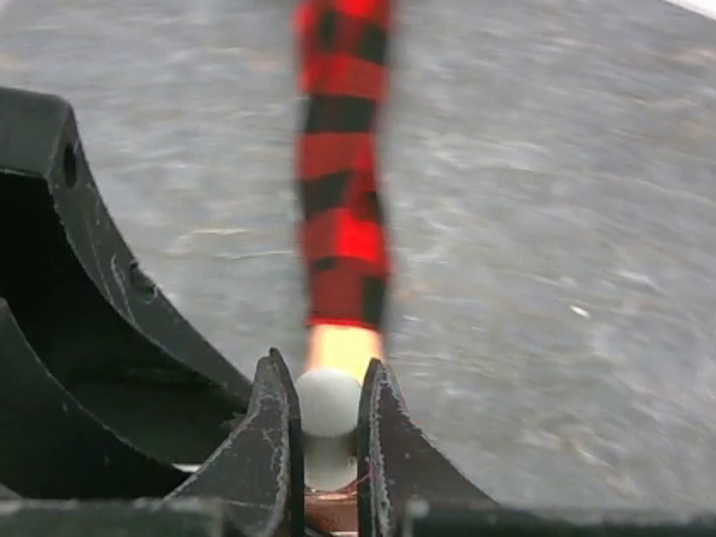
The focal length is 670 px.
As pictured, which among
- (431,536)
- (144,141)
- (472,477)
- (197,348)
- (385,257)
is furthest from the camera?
(144,141)

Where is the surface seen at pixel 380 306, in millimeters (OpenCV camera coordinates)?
(16, 28, 478)

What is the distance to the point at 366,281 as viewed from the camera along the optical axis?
18.55 inches

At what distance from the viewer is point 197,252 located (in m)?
0.53

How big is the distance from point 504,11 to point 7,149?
623mm

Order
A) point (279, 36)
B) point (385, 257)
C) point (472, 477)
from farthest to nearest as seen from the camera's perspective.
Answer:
point (279, 36) → point (385, 257) → point (472, 477)

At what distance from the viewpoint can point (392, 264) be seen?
1.738ft

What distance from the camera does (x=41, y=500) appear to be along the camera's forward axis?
0.10 meters

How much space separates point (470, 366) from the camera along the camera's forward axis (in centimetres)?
49.5

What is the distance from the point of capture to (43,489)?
3.70 inches

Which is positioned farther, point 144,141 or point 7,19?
point 7,19

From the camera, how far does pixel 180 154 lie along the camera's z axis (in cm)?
56.9

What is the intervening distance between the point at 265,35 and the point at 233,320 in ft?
0.94

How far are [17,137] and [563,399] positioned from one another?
0.45 metres

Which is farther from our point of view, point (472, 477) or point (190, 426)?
point (472, 477)

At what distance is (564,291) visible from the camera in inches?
20.58

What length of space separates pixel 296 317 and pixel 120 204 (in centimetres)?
17.7

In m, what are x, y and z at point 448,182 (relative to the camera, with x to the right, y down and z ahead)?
(0.075, -0.072, 0.563)

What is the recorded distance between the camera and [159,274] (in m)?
0.52

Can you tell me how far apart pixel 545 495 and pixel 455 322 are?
13.8 centimetres

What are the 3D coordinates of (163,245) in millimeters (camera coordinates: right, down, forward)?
(-156, -18, 532)

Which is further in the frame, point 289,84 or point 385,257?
point 289,84

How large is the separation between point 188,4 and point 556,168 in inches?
14.89
